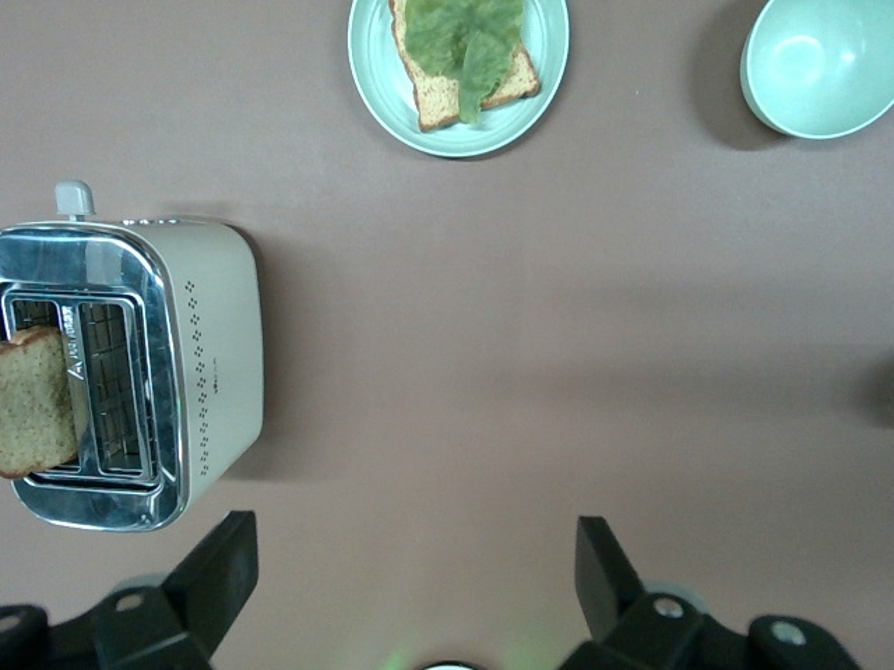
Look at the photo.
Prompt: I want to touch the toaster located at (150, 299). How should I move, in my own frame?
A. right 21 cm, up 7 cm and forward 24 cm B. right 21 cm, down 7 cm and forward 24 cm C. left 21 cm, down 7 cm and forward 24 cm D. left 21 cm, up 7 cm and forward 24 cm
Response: D. left 21 cm, up 7 cm and forward 24 cm

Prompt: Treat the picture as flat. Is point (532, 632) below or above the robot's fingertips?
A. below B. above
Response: A. below

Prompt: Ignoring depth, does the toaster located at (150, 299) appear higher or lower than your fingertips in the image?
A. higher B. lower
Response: A. higher

